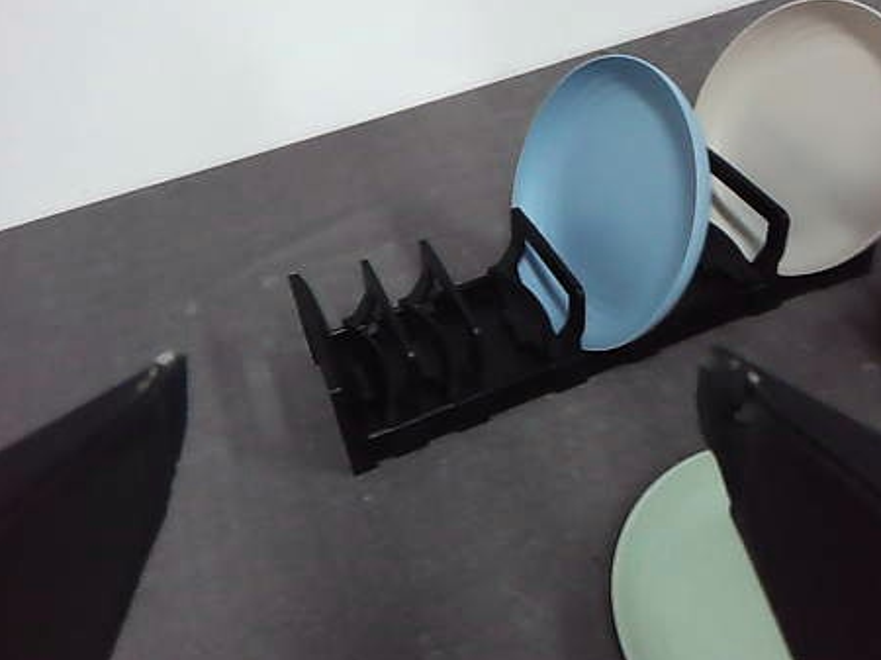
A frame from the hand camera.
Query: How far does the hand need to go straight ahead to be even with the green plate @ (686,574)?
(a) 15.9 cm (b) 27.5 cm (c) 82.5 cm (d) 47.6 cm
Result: (b)
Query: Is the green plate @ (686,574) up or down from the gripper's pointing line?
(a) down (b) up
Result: (a)
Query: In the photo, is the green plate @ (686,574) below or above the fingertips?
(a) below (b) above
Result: (a)
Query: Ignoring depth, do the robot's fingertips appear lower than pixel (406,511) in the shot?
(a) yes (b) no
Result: (b)
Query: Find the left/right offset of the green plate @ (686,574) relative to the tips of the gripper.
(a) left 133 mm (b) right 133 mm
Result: (b)
